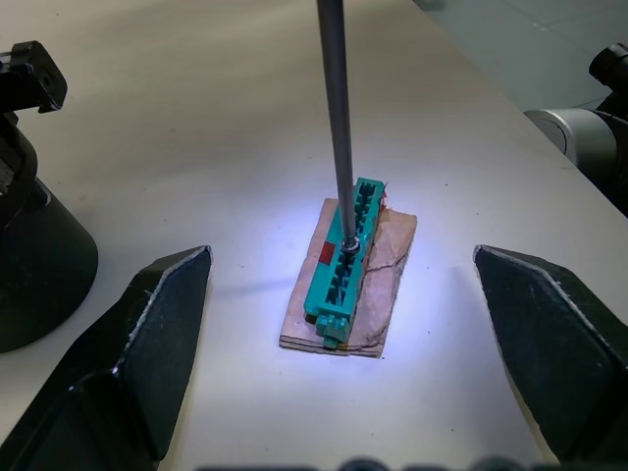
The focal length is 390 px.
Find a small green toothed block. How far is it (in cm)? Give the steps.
Location: (332, 296)
Edges: (320, 256), (365, 267)
Size in the image = √((365 − 320)² + (267 − 256)²) = 46 px
True size ≈ 1.2 cm
Distance from the camera = focal length × true size ÷ size in the image = 390 × 1.2 ÷ 46 = 10.2 cm
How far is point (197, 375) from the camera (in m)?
0.098
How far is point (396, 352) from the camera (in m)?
0.098
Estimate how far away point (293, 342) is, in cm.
9.9
